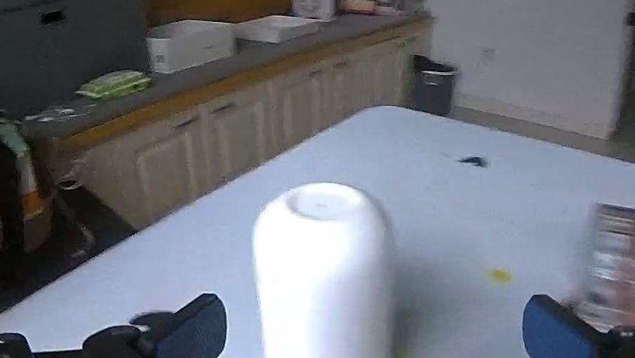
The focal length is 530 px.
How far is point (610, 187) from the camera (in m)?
0.484
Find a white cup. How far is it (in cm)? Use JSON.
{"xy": [324, 296], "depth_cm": 21.8}
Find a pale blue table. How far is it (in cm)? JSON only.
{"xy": [483, 201], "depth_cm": 45.3}
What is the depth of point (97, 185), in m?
1.283
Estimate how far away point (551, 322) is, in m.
0.125
